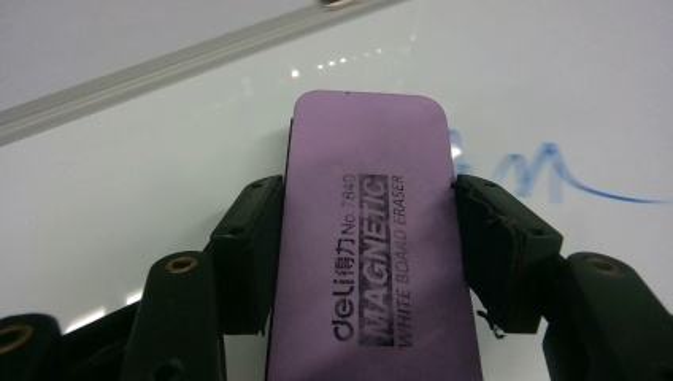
### What distance is the spot at (249, 242) from the camera at? Answer in inches.
2.6 inches.

### distance from camera to the spot at (516, 354)? Answer in inches.
Depth: 4.2 inches.

### Order the spot at (202, 118) and the spot at (132, 37) by distance to the camera: which is closest?
The spot at (202, 118) is the nearer one.

### I'd like the distance from the camera to the spot at (334, 221). Answer in inches.
It's about 3.4 inches away.

### Which has the lower depth value, the spot at (264, 65) or the spot at (108, 245)?
It looks like the spot at (108, 245) is nearer.

### Estimate the real-world distance between the spot at (249, 242) and the spot at (202, 118). Answer in inches.
About 3.8 inches, straight-line.

